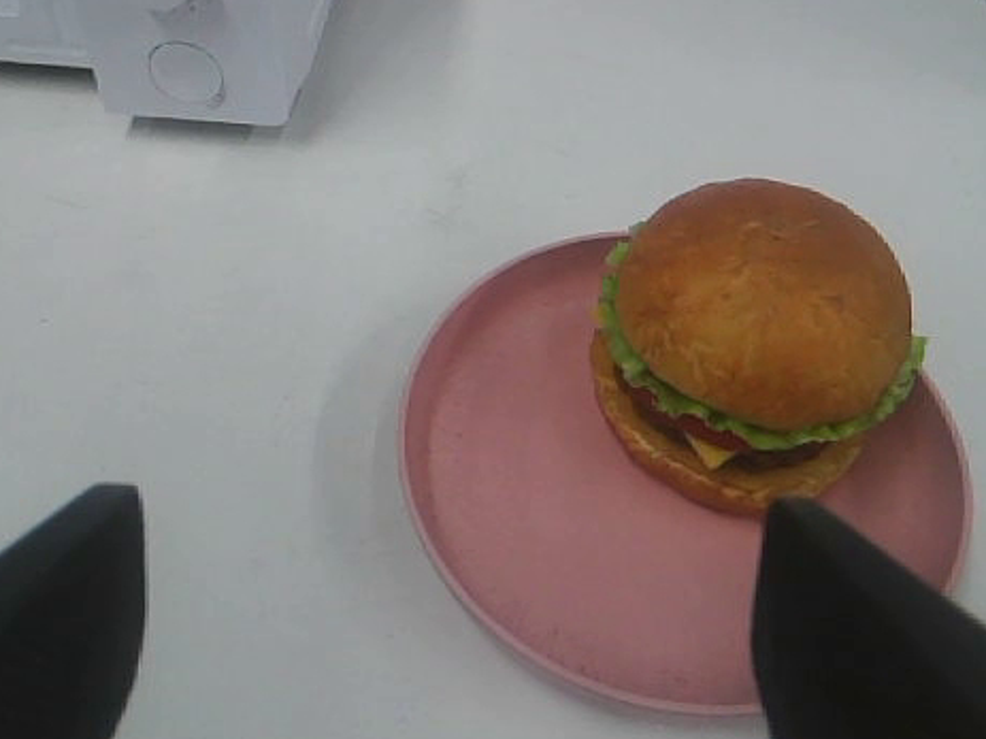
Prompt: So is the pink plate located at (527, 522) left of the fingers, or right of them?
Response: right

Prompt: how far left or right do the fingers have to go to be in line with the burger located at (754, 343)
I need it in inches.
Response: right: 3.7 inches

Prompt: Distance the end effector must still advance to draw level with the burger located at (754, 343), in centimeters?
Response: 19.8 centimeters

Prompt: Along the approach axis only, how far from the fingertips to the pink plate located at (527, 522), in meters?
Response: 0.229 meters

